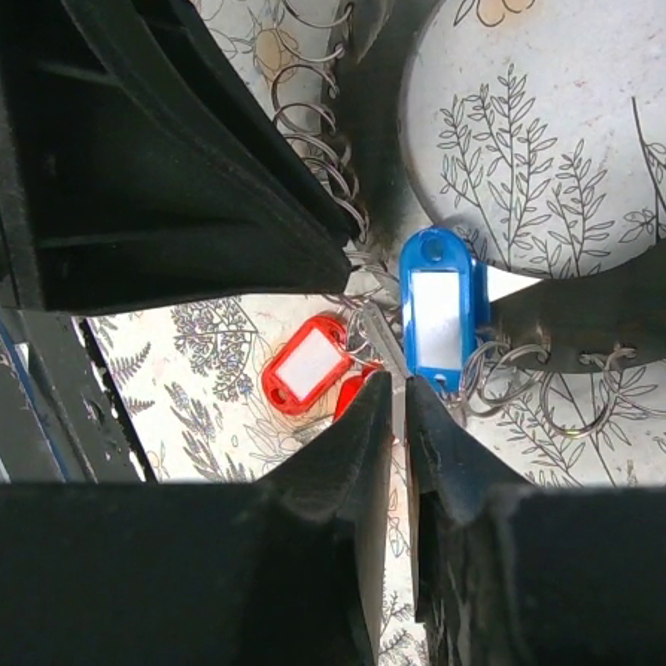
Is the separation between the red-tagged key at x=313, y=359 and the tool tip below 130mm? yes
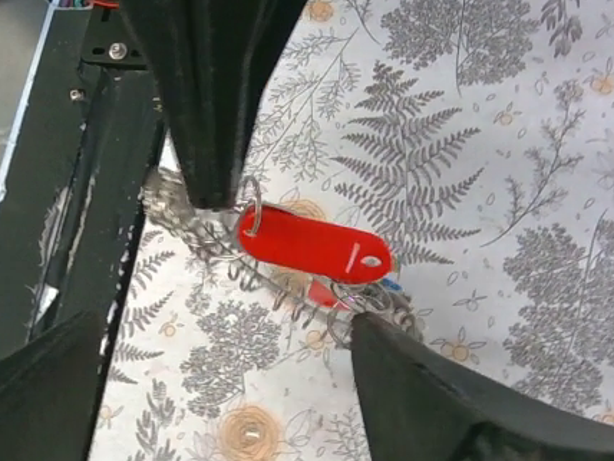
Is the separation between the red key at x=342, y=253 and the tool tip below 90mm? yes
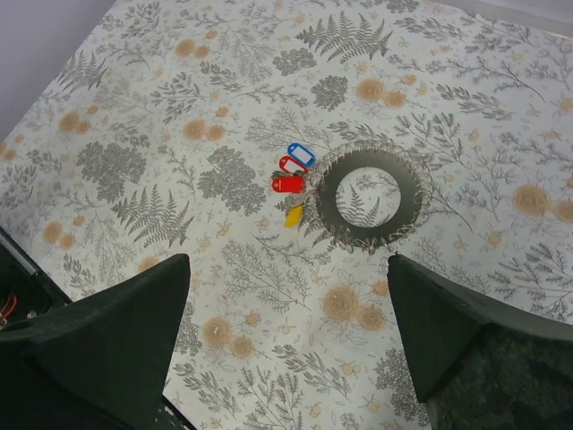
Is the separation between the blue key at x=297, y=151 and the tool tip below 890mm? yes
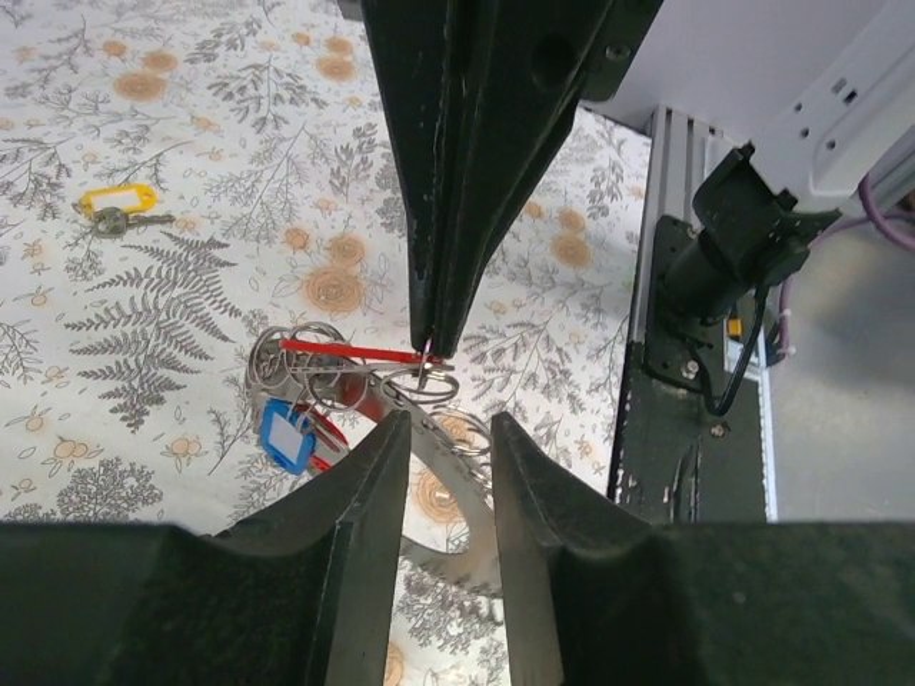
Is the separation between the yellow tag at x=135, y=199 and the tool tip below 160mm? no
